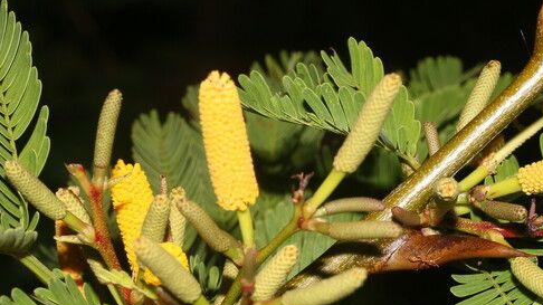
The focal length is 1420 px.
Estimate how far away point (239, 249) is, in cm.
28.6
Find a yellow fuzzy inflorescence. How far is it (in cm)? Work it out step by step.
Position in the image: (227, 143)
Opposite edges: (213, 72), (239, 210)
Apparent size = sqrt((239 - 213)^2 + (210 - 72)^2) = 140 px
True size ≈ 2.8 cm
Depth = focal length * true size / apparent size = 1420 * 2.8 / 140 = 28.4 cm
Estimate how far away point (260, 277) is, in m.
0.277
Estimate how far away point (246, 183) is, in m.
0.282
